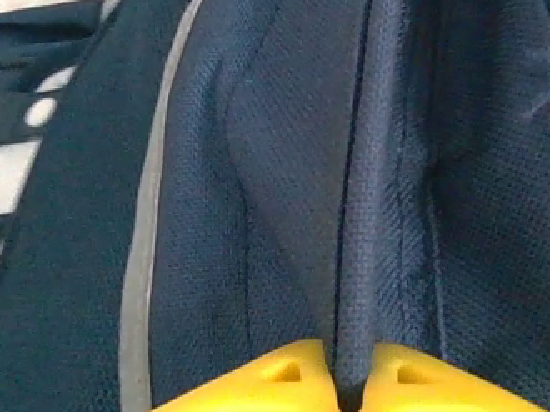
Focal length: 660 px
From the viewpoint of this photo, the backpack @ (522,234) is nine centimetres away.
The real-world distance between the backpack @ (522,234) and point (510,125) is approximately two centimetres.
Measured from the camera, the closer of point (492,277) and point (214,409) is point (214,409).
The image puts point (287,130) at a depth of eleven centimetres.
Point (264,377) lies at roughly eight centimetres from the camera.
Point (510,125) sits ten centimetres from the camera.
